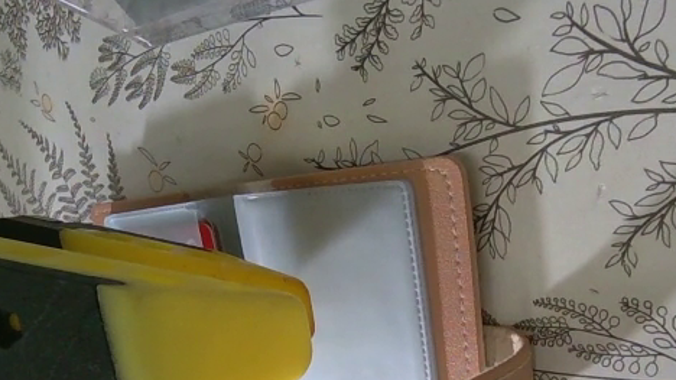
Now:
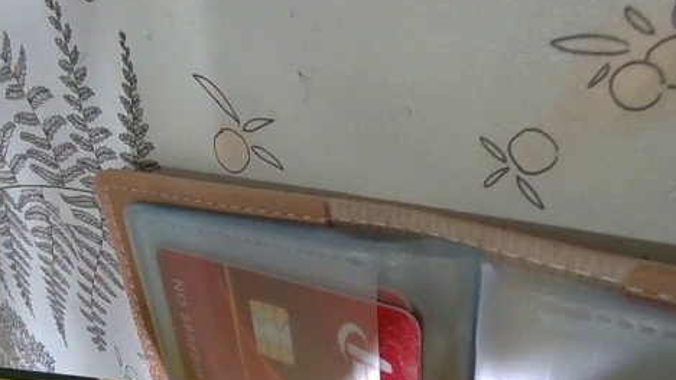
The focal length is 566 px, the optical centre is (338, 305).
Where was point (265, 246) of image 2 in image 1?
[163, 215]
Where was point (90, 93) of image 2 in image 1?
[94, 166]
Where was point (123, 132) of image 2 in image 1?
[109, 183]
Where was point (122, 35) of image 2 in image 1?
[107, 135]
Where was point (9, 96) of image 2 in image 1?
[53, 177]
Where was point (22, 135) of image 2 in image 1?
[59, 198]
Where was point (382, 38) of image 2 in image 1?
[201, 118]
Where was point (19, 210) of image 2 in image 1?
hidden
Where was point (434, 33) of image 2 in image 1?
[216, 114]
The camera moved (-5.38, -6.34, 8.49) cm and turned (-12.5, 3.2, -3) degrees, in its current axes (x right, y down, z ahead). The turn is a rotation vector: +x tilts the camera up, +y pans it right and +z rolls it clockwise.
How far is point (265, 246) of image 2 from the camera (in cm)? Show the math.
Match in image 1: (163, 215)
Lens distortion: small
Without the rotation = (163, 215) rotated by (12.5, -3.2, 3) degrees = (124, 67)
Disparity in y = 67 - 246 = -179 px
Pixels from centre = 67 - 305 = -238 px
Depth = (focal length × move down - pixels from centre × move ahead) / disparity = (566 × (-6.34) - (-238) × 8.49) / (-179) = (-3588.44 - (-2020.62)) / (-179) = -1567.82 / (-179) = 8.8 cm
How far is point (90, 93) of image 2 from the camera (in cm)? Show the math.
Match in image 1: (94, 166)
Lens distortion: small
Without the rotation = (94, 166) rotated by (12.5, -3.2, 3) degrees = (44, 4)
Disparity in y = 4 - 93 = -89 px
Pixels from centre = 4 - 305 = -301 px
Depth = (focal length × move down - pixels from centre × move ahead) / disparity = (566 × (-6.34) - (-301) × 8.49) / (-89) = (-3588.44 - (-2555.49)) / (-89) = -1032.95 / (-89) = 11.6 cm
